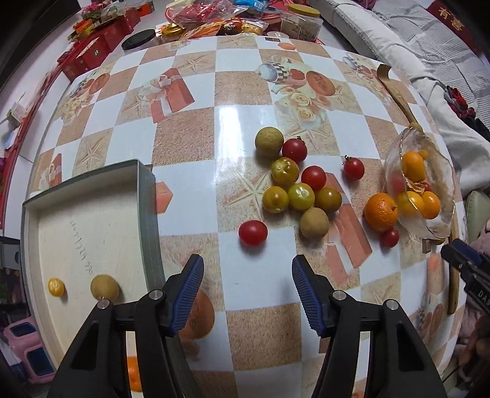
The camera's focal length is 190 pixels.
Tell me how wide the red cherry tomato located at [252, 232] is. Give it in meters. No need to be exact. roughly 0.02m
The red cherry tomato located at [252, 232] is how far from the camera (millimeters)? roughly 140mm
